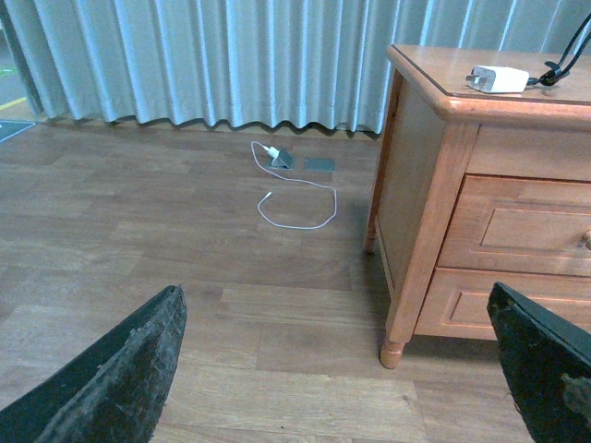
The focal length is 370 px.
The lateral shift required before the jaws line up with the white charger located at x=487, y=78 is 0.199 meters to the right.
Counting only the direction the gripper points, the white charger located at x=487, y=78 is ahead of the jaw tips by 0.344 meters.
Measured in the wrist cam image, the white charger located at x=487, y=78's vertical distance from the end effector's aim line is 0.010 meters up.
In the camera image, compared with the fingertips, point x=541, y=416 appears lower.
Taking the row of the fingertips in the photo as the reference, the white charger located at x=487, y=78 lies above it.
